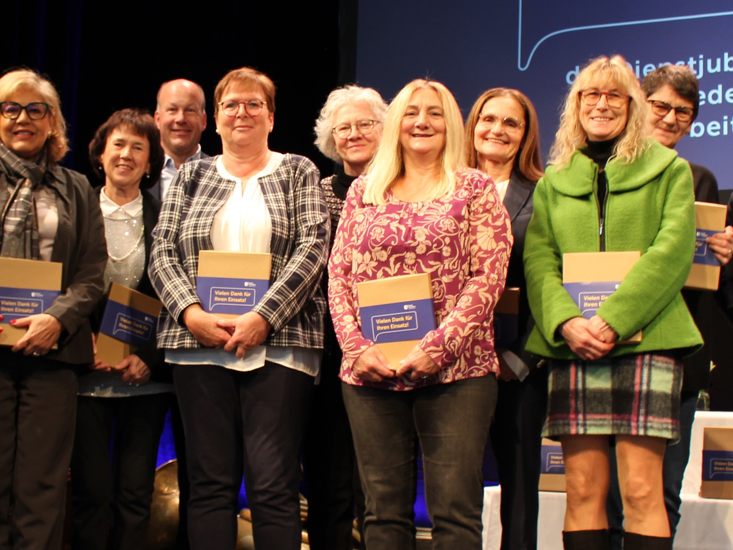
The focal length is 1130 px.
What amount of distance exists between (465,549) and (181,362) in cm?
89

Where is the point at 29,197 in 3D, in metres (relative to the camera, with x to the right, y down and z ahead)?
(-0.91, -0.21, 3.03)

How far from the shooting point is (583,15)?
503 centimetres

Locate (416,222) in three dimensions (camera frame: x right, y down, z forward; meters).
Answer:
(0.12, -0.13, 2.76)

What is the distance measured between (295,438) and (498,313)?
627 millimetres

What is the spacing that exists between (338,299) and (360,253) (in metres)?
0.13

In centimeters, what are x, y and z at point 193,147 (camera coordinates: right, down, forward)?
(-59, -43, 382)

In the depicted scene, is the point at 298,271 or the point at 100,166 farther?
the point at 100,166

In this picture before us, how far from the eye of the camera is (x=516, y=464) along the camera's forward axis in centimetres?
298

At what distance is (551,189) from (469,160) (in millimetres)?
363

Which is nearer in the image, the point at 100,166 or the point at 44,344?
the point at 44,344

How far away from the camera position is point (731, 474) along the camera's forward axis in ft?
12.7

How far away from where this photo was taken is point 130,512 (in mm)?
3262

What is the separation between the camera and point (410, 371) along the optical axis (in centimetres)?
263

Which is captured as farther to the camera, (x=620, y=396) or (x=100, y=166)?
(x=100, y=166)

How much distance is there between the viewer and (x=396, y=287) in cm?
268

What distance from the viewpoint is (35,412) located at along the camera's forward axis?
2.93 m

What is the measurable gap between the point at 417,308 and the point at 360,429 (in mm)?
344

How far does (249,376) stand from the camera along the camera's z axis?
292 centimetres

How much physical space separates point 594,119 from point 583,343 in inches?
22.7

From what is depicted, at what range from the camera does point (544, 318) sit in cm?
277
